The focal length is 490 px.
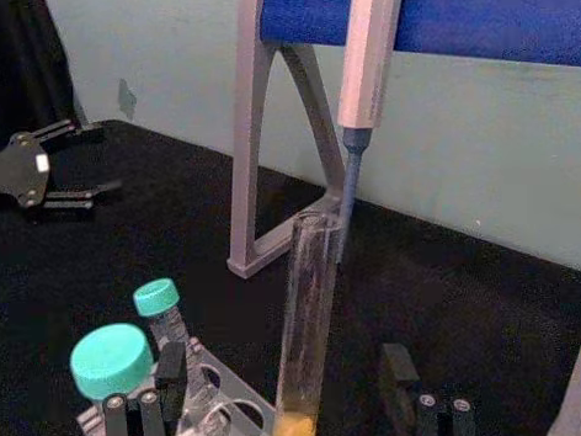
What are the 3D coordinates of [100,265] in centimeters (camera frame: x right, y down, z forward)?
(-19.6, 4.9, 48.9)

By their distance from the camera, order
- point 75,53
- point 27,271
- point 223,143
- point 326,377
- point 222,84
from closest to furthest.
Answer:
point 326,377, point 27,271, point 222,84, point 223,143, point 75,53

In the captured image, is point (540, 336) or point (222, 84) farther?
point (222, 84)

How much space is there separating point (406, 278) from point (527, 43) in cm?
22.7

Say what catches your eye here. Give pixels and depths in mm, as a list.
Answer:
- test tube [308,303]: 185 mm

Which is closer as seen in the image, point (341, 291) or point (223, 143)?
point (341, 291)

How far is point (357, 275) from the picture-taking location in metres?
0.436

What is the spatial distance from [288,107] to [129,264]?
0.254 metres

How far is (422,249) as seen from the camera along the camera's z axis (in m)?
0.458

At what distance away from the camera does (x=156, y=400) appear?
0.138 meters

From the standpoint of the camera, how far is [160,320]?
0.830 ft

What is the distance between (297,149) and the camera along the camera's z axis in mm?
593

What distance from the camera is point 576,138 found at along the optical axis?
373 mm

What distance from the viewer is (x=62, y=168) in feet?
2.383

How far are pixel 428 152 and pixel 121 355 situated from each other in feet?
1.138

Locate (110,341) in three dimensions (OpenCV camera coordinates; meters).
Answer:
(-0.084, 0.058, 0.223)

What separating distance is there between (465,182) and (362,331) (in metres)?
0.177

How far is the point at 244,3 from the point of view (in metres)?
0.366
